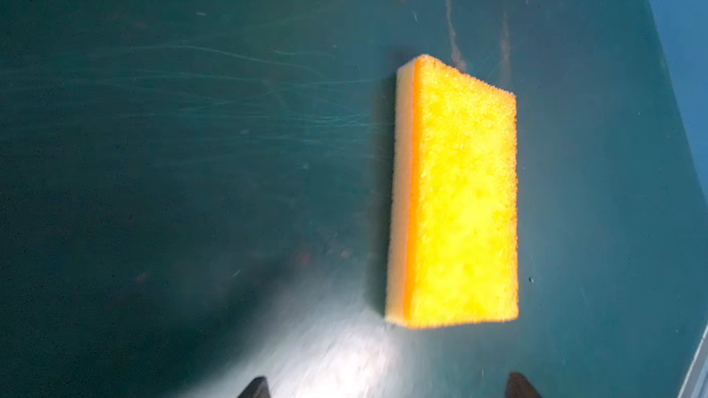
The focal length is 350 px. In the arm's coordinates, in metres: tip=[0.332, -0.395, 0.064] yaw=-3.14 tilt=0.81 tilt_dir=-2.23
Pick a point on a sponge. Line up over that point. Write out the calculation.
Sponge: pixel (457, 196)
Where the gripper would land: (309, 337)
Error right in the picture ≈ 0.063 m
Error up in the picture ≈ 0.055 m
Picture right, in the arm's axes = (cos(yaw), sin(yaw)) = (cos(-3.14), sin(-3.14)) = (-1.000, -0.002)
Picture up, in the arm's axes = (-sin(yaw), cos(yaw)) = (0.002, -1.000)
Move = error right · picture right + error up · picture up = 0.063 · (-1.000, -0.002) + 0.055 · (0.002, -1.000) = (-0.063, -0.055) m
Goal = tip + move = (0.332, -0.395) + (-0.063, -0.055) = (0.269, -0.450) m
Length of the move = √((-0.063)² + (-0.055)²) = 0.084 m
Lined up already (within 0.02 m)? 0.084 ≥ 0.02, so no
